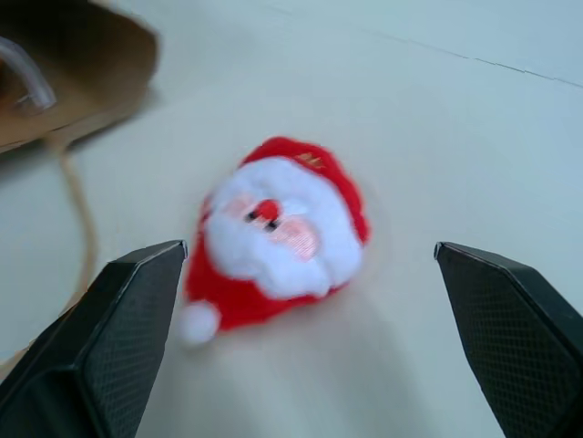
Q1. Distance of point <505, 415> from the lens?
A1. approx. 70 mm

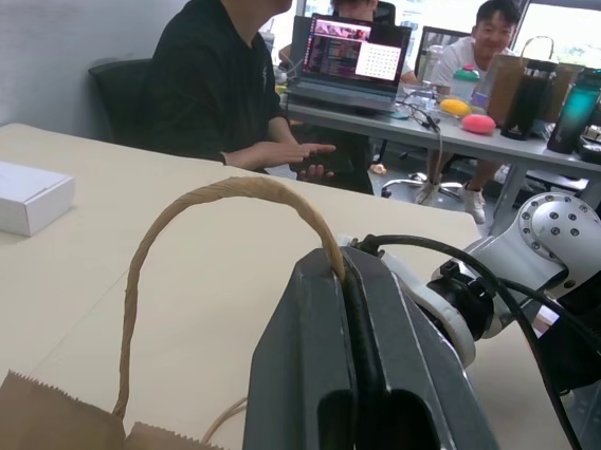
Q2. Distance of point <19, 217> from the lens?
A2. approx. 503 mm

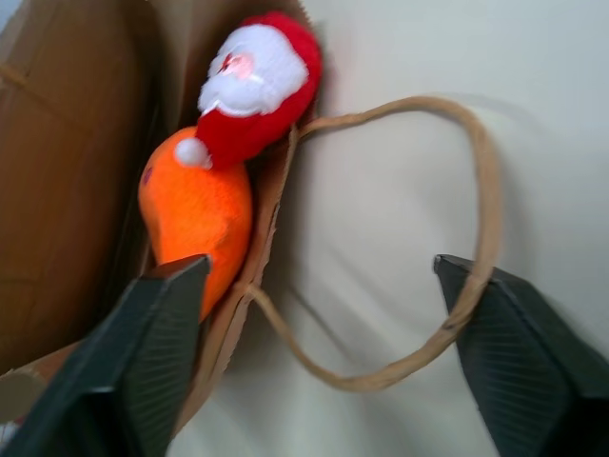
Q3. Distance of point <535, 256> from the lens?
A3. approx. 94 mm

